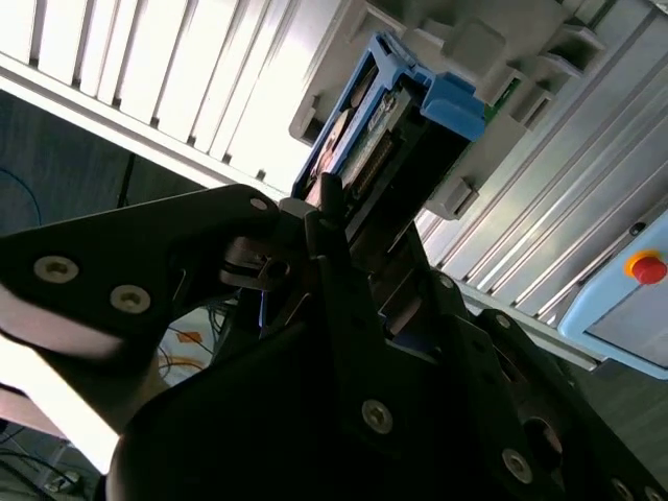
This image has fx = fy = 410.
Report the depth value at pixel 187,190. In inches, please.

approx. 53.3 in

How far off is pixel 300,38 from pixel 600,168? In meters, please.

approx. 0.334 m

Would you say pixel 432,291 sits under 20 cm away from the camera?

yes

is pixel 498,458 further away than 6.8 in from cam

no

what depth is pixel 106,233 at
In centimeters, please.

approx. 8.1 cm

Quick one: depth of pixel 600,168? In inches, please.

approx. 16.9 in

